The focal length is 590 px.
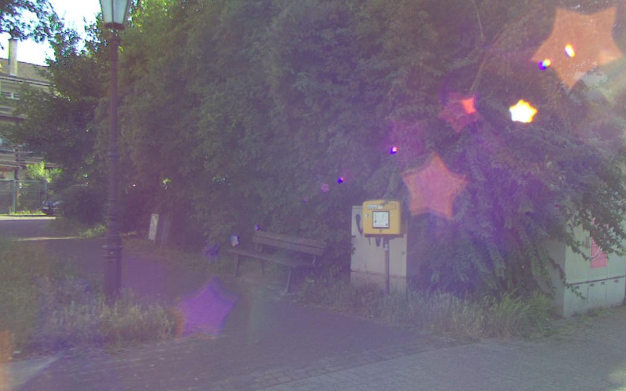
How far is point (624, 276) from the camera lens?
29.8ft

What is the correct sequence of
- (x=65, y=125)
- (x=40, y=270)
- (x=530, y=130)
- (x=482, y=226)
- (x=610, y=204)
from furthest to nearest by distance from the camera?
(x=65, y=125)
(x=40, y=270)
(x=610, y=204)
(x=530, y=130)
(x=482, y=226)

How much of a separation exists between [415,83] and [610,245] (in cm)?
296

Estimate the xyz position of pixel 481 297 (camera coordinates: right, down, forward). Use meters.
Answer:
(2.03, 1.20, 7.31)

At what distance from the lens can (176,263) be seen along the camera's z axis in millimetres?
11739

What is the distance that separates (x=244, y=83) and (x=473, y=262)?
5573 millimetres

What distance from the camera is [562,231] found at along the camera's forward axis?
7507 mm

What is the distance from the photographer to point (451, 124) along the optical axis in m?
7.33

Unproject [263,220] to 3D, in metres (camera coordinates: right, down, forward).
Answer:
(-1.04, 0.50, 12.39)

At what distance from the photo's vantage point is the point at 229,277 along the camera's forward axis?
10.3 metres

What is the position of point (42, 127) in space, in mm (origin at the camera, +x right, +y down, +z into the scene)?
(-8297, -1992, 17717)

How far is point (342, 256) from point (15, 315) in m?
4.97

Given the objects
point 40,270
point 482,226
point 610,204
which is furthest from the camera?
point 40,270

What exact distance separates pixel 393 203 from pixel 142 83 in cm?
725

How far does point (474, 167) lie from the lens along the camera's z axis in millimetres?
7048

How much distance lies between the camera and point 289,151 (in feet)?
30.9

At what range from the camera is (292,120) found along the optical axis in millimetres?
9509

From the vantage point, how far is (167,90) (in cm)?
1191

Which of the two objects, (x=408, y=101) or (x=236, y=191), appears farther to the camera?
(x=236, y=191)

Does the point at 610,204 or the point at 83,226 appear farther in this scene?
the point at 83,226

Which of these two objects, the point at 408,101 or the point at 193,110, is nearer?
the point at 408,101

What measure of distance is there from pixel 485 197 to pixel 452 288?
5.86 feet

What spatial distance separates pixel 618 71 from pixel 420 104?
2.77m
